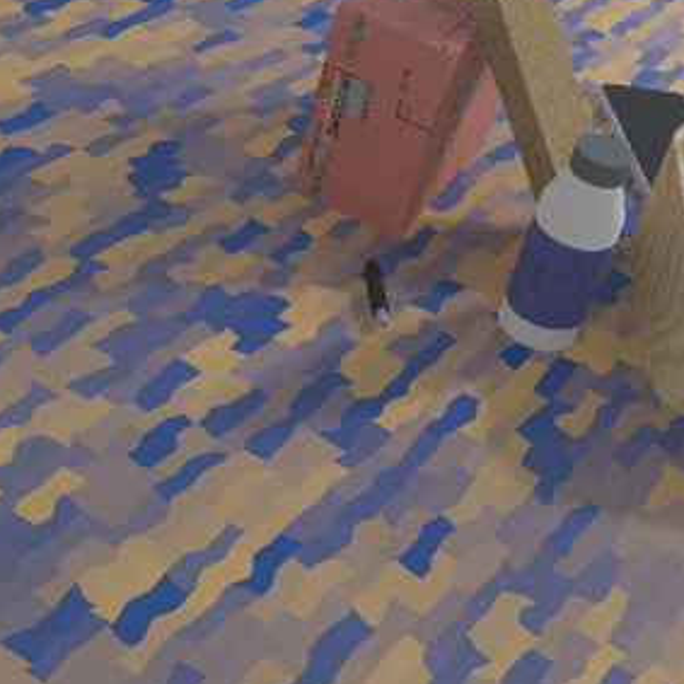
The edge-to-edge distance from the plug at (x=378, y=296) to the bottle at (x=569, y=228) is 64 mm.
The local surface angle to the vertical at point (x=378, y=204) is 0 degrees.
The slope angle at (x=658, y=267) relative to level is 90 degrees.
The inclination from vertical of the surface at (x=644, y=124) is 90 degrees.
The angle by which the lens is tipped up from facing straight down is 51 degrees.
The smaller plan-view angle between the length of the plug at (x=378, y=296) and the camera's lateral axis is 83 degrees.
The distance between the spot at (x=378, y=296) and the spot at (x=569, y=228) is 108 mm.
